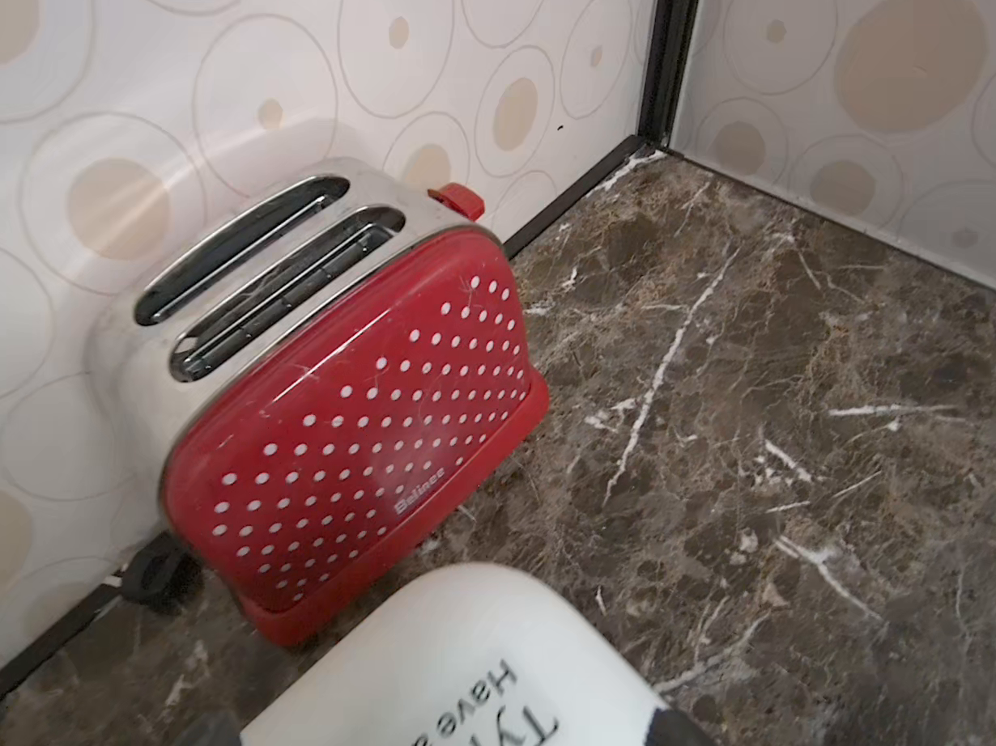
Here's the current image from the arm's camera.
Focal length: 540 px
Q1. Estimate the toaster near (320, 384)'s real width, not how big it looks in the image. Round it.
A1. Roughly 23 cm

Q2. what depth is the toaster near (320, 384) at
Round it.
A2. Roughly 28 cm

